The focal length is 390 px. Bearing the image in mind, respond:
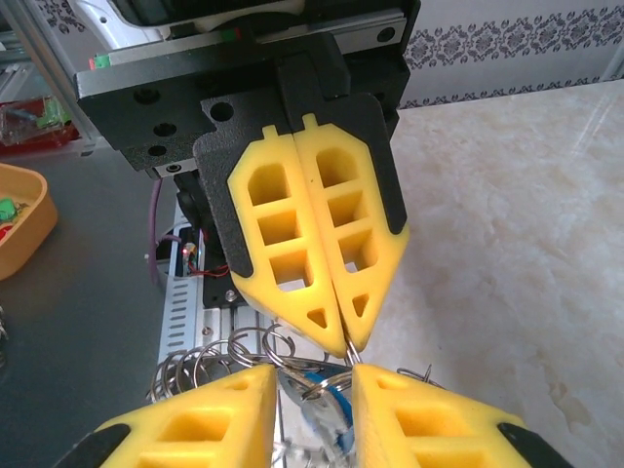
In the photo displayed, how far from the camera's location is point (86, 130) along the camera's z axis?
67.6 cm

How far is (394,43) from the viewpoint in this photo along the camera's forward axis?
5.05 inches

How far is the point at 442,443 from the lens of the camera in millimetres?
59

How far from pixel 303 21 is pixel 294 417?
355mm

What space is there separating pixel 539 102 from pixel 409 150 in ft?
0.902

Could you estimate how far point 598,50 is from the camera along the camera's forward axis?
72.5 cm

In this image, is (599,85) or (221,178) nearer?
(221,178)

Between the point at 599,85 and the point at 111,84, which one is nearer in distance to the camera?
the point at 111,84

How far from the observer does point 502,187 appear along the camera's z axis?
550 millimetres

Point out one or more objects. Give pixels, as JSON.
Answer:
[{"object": "orange bowl", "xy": [19, 219]}, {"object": "blue-capped key", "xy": [331, 414]}]

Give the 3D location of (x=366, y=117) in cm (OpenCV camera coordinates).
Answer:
(1.5, -3.3, 10.4)

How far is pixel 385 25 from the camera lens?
12.0 cm

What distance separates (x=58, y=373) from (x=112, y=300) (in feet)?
0.311

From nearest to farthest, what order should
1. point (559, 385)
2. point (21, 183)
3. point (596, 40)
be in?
point (559, 385), point (21, 183), point (596, 40)

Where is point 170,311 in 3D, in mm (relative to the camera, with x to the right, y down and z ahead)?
(-169, 87, 456)

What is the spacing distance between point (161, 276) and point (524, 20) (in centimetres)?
72.7

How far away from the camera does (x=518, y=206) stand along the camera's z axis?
0.526 meters

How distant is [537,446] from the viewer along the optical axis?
0.057 meters
